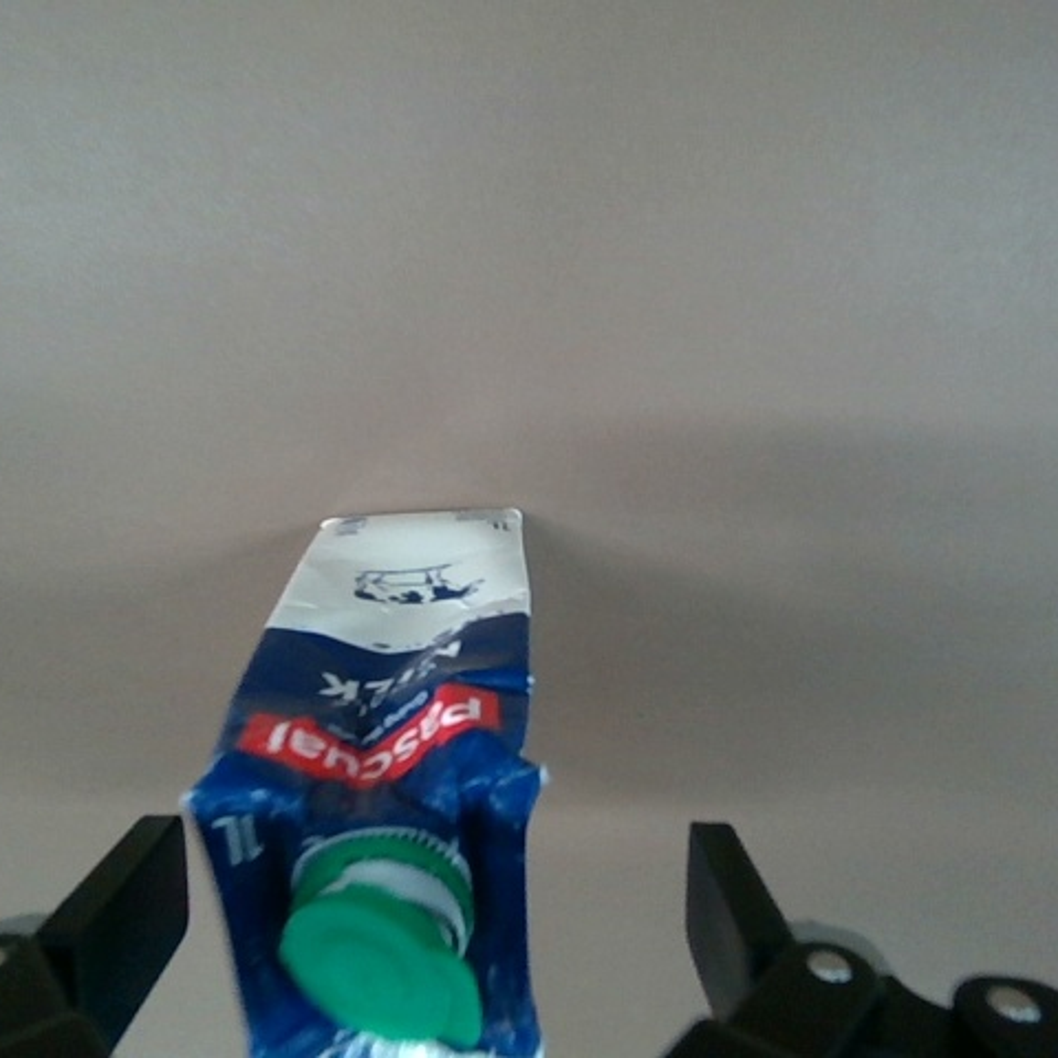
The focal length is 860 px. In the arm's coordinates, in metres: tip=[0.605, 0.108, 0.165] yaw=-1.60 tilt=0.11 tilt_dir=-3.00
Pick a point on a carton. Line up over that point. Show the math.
Carton: at (391, 717)
Where the gripper would land: (445, 842)
Offset right in the image: about -0.011 m
Offset up in the image: about 0.022 m
Image right, in the arm's axes = (cos(yaw), sin(yaw)) = (cos(-1.60), sin(-1.60)) = (-0.029, -1.000)
Image up, in the arm's axes = (-sin(yaw), cos(yaw)) = (1.000, -0.029)
Move = offset right * image right + offset up * image up = -0.011 * (-0.029, -1.000) + 0.022 * (1.000, -0.029) = (0.022, 0.010) m
New position = tip + move = (0.605, 0.108) + (0.022, 0.010) = (0.627, 0.118) m
Length of the move = sqrt(0.022^2 + 0.010^2) = 0.024 m
Lined up before the move (within 0.02 m)? 0.024 >= 0.02, so no
